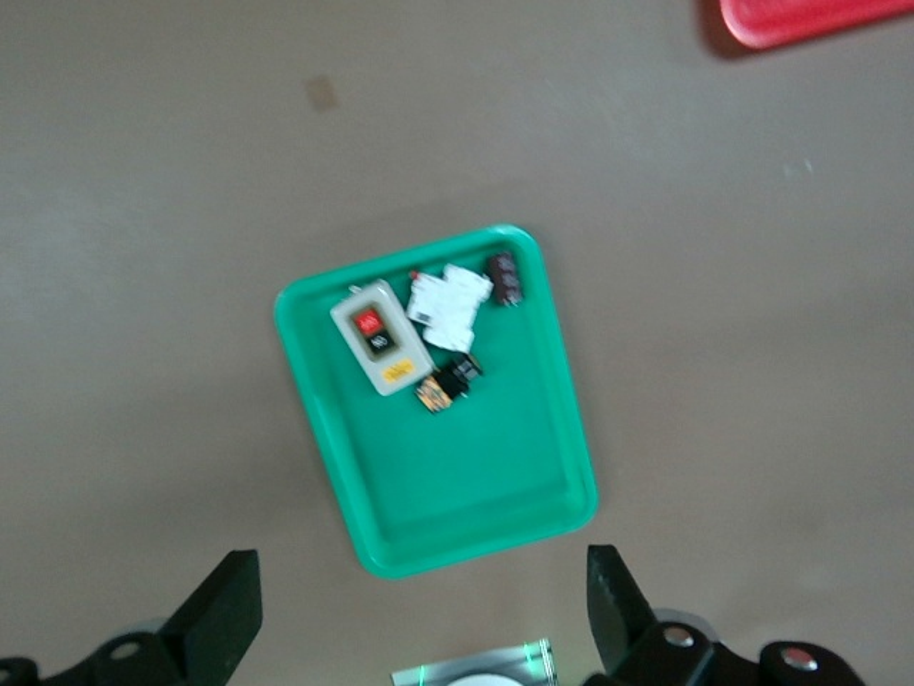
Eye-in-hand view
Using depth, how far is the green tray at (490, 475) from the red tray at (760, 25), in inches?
That's roughly 20.3 in.
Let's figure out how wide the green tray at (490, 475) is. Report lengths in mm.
It measures about 262 mm.
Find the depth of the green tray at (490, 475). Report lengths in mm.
Maybe 603 mm.
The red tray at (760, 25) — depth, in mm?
Around 515 mm.
